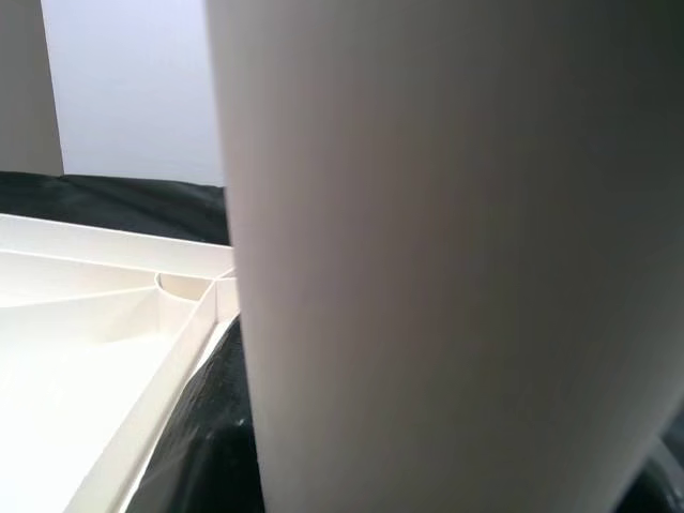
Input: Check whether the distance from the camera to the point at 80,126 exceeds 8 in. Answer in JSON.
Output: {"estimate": true}
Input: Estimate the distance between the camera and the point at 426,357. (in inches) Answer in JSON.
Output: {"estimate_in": 2.1}
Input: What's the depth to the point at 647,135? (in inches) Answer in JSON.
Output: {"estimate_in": 1.7}
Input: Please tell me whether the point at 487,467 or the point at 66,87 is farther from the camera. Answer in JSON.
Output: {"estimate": "point at 66,87"}
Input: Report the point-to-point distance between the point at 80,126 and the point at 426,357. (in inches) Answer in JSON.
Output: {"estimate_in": 21.9}
